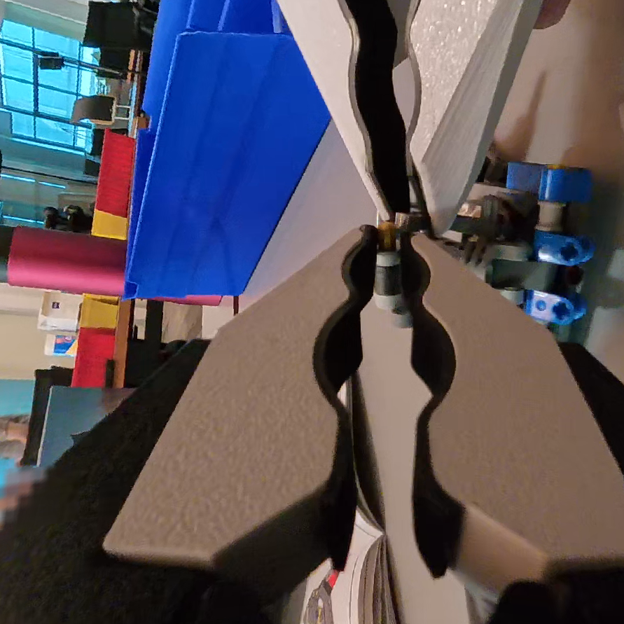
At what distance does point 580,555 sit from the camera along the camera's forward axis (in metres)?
0.06

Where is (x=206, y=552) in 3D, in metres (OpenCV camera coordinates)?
(-0.011, 0.027, 0.067)

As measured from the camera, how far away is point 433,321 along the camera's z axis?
0.327ft

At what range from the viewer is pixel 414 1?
0.11 m

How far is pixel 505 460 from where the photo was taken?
73mm

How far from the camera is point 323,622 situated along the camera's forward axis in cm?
26.0

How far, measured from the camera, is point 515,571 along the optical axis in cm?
6.4

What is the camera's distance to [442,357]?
0.311ft

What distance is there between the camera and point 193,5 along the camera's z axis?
495 millimetres

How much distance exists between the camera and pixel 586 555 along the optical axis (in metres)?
0.06
